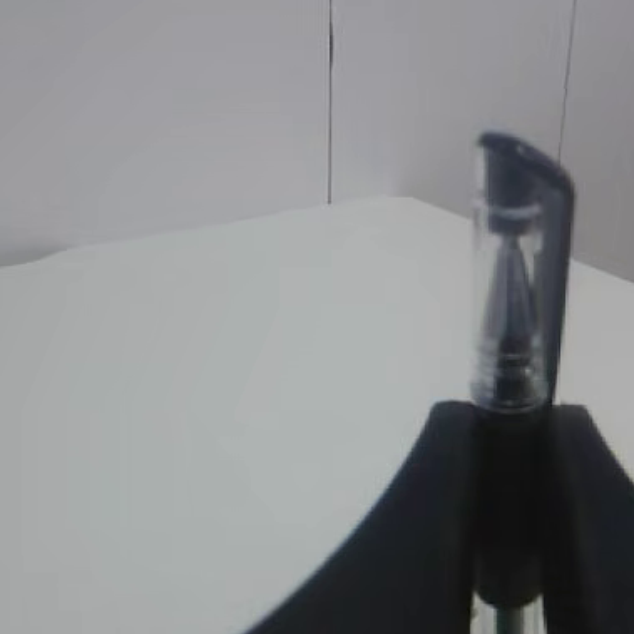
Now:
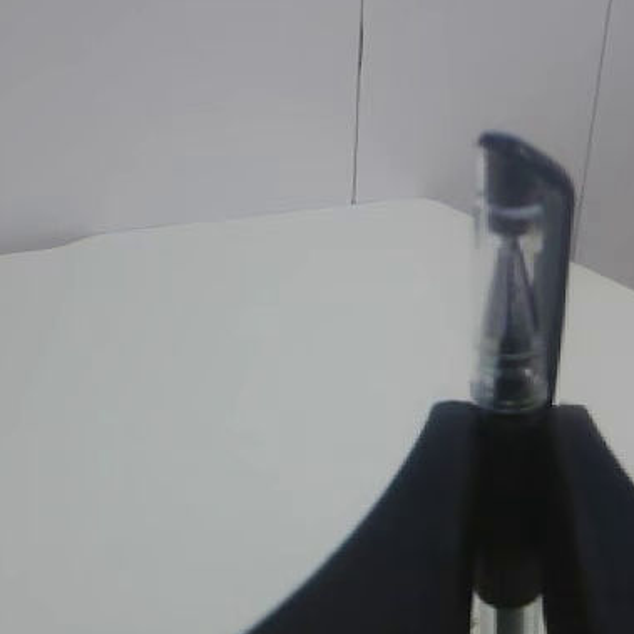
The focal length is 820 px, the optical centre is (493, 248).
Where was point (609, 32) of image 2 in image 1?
[575, 21]
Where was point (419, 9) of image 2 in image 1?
[386, 6]
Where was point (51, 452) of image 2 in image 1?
[53, 467]
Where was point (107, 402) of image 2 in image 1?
[105, 414]
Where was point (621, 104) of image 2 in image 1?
[590, 92]
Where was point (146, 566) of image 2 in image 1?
[163, 572]
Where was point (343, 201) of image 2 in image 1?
[321, 202]
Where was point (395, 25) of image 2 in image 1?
[364, 24]
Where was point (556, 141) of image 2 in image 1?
[528, 131]
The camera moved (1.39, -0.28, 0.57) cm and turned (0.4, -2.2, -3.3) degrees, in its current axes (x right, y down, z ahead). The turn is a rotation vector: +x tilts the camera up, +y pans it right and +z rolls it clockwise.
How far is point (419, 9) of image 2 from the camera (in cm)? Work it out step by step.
Match in image 1: (386, 6)
Lens distortion: small
Without the rotation = (386, 6) rotated by (-0.4, 2.2, 3.3) degrees = (432, 8)
Shift in x = 432 - 419 = 13 px
Pixels from centre = 432 - 493 = -61 px
Depth = (focal length · move right - pixels from centre · move ahead) / shift = (820 · 1.39 - (-61) · 0.57) / 13 = (1139.8 - (-34.77)) / 13 = 1174.57 / 13 = 90.4 cm
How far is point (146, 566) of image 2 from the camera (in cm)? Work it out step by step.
Match in image 1: (163, 572)
Lens distortion: small
Without the rotation = (163, 572) rotated by (-0.4, 2.2, 3.3) degrees = (180, 555)
Shift in x = 180 - 146 = 34 px
Pixels from centre = 180 - 493 = -313 px
Depth = (focal length · move right - pixels from centre · move ahead) / shift = (820 · 1.39 - (-313) · 0.57) / 34 = (1139.8 - (-178.41)) / 34 = 1318.21 / 34 = 38.8 cm
